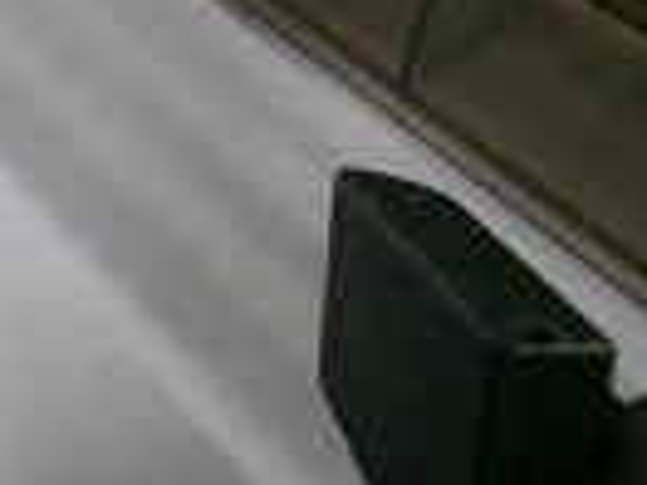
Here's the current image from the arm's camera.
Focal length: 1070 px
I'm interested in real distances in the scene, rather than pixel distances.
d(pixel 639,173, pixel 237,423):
56 millimetres
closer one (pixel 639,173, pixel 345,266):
Pixel 345,266
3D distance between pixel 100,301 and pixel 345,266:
52 millimetres
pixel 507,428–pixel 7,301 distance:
79 millimetres
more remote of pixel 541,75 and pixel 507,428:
Pixel 541,75
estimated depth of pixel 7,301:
133 millimetres
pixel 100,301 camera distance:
136 millimetres
